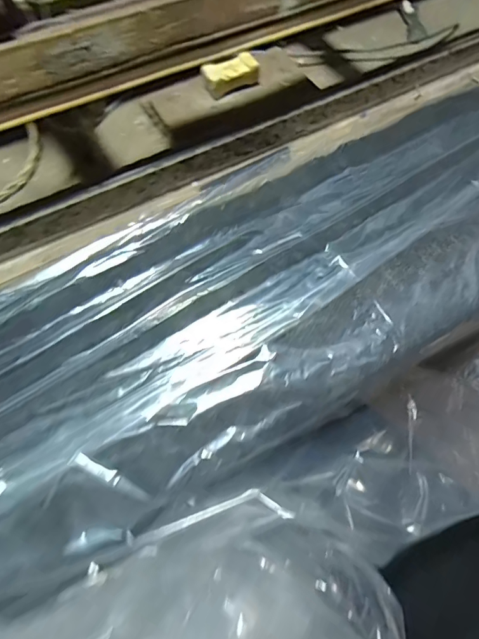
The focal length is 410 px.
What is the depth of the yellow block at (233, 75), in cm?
36.9
